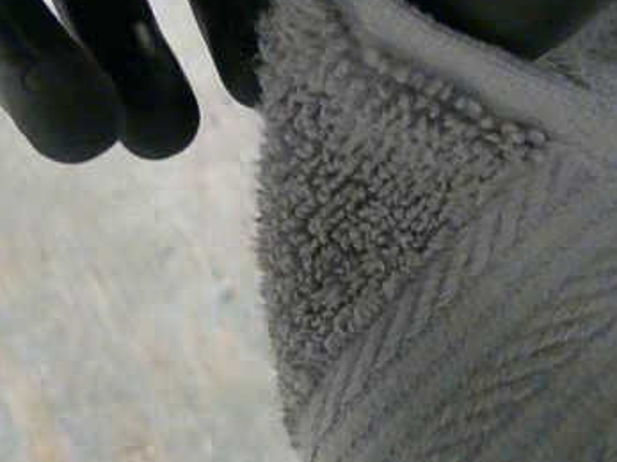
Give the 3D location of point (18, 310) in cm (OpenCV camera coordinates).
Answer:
(-22.6, 6.2, 53.8)

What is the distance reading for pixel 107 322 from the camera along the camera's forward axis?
54.6cm

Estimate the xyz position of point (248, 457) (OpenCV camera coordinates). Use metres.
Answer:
(-0.046, 0.168, 0.536)

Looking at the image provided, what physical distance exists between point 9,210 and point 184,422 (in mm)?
220

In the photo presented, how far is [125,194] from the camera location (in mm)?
572

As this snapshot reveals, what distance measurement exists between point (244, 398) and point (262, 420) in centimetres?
2.1

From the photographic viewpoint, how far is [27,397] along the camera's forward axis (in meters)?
0.524

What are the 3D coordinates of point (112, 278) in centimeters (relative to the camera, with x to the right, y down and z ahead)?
(-15.6, 3.7, 55.5)

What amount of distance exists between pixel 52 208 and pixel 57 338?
10.5cm

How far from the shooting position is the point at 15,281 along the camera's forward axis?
54.3 centimetres

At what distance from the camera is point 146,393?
1.761 ft

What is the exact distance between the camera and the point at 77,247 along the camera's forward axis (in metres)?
0.556

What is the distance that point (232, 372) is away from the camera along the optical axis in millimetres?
549

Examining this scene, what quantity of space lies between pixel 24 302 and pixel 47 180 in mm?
102

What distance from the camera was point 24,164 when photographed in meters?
0.567

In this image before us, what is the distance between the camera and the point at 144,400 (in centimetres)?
53.6
